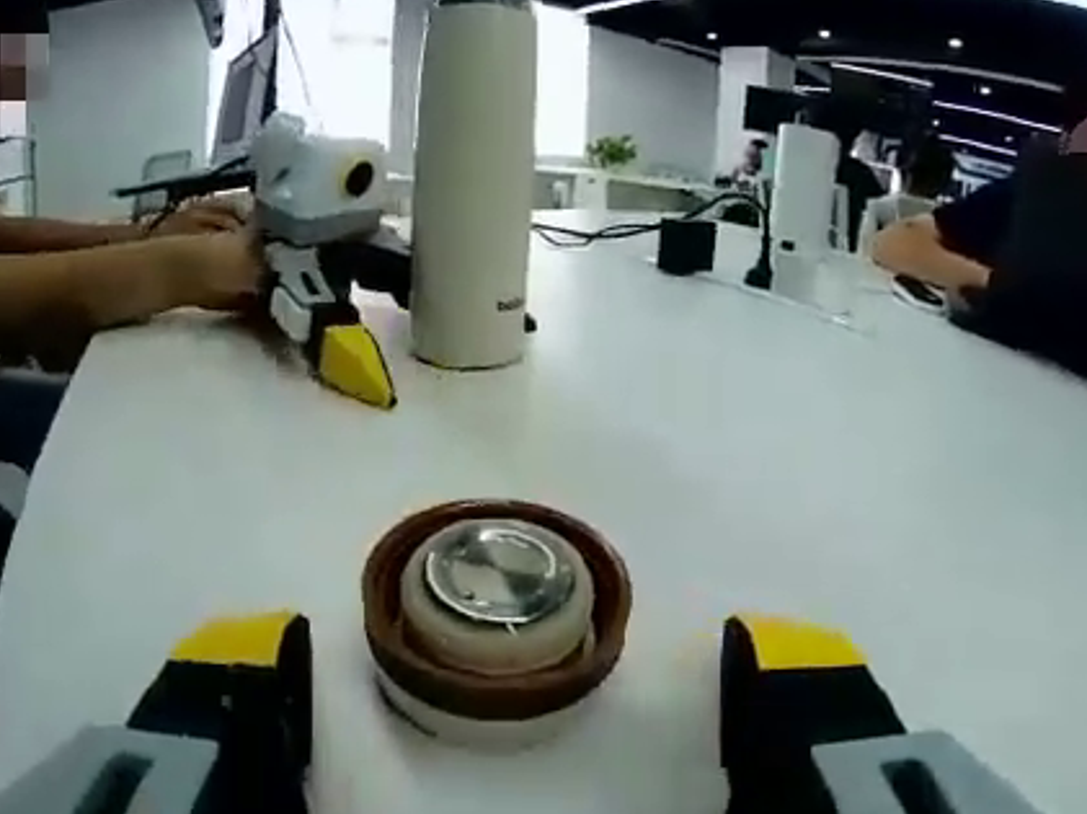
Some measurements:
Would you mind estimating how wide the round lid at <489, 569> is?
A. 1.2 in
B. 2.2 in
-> A. 1.2 in
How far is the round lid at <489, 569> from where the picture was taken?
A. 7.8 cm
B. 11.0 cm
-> B. 11.0 cm
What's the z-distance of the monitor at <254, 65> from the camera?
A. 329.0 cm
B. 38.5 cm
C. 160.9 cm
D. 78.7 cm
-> D. 78.7 cm
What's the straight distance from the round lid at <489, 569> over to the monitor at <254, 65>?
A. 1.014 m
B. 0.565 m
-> A. 1.014 m
